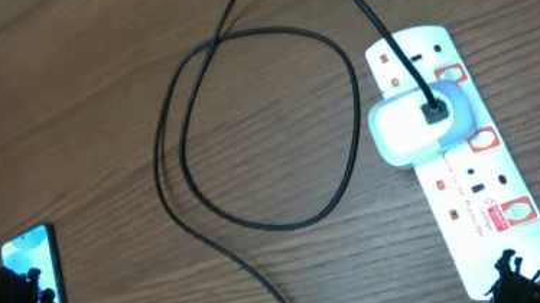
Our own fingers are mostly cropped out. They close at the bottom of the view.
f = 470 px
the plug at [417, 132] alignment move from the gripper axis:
Right by 10.2 cm and down by 6.7 cm.
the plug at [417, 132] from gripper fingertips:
25.2 cm.
